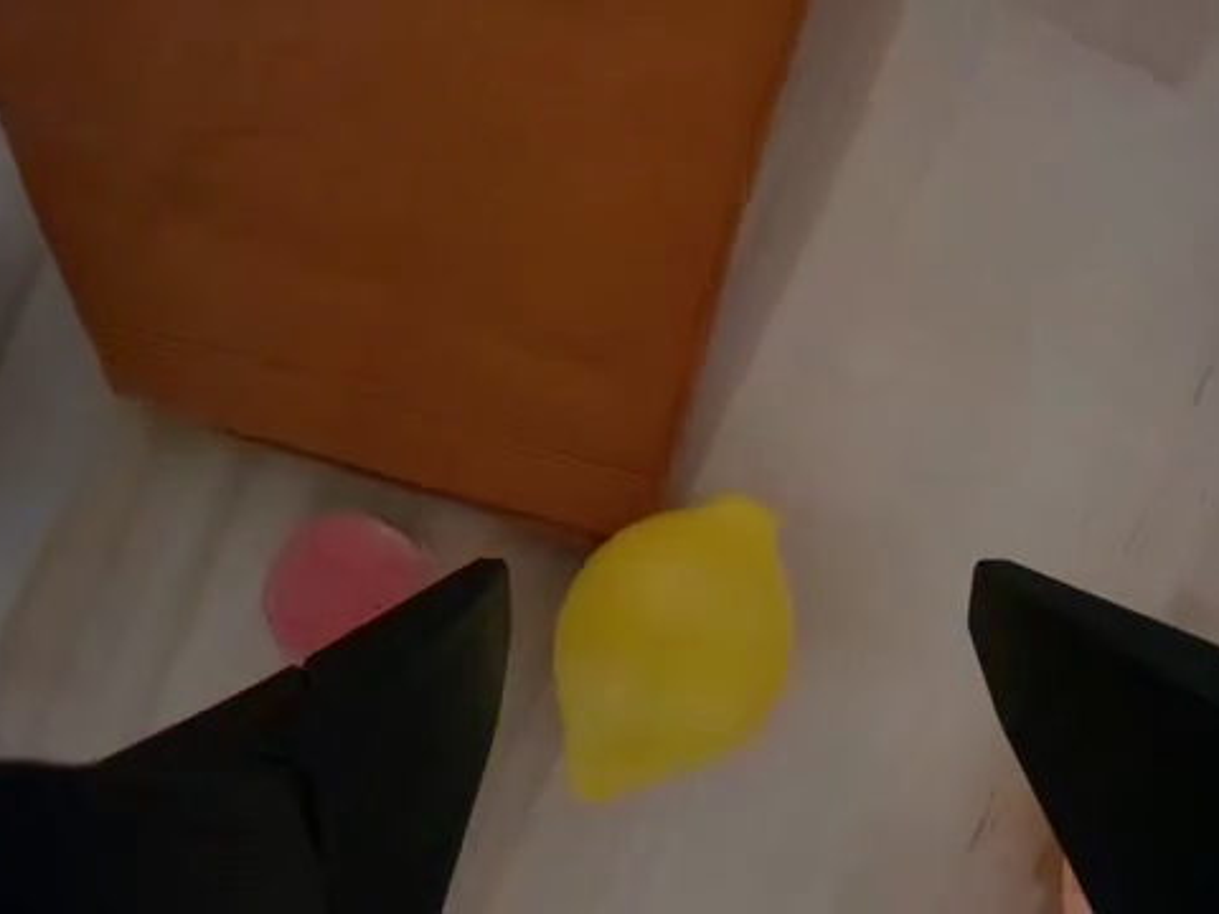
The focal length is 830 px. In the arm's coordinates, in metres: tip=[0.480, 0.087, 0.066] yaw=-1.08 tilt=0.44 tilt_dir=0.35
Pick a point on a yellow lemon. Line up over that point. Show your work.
Yellow lemon: pixel (674, 646)
Spot straight below the gripper: (720, 593)
Error right in the image ~ -0.007 m
Error up in the image ~ -0.009 m
Image right, in the arm's axes = (cos(yaw), sin(yaw)) = (cos(-1.08), sin(-1.08)) = (0.471, -0.882)
Image up, in the arm's axes = (-sin(yaw), cos(yaw)) = (0.882, 0.471)
Move = error right * image right + error up * image up = -0.007 * (0.471, -0.882) + (-0.009) * (0.882, 0.471) = (-0.011, 0.002) m
Target = tip + move = (0.480, 0.087) + (-0.011, 0.002) = (0.469, 0.089) m
Length of the move = sqrt((-0.011)**2 + 0.002**2) = 0.011 m
Lined up before moving (within 0.02 m)? 0.011 < 0.02, so yes
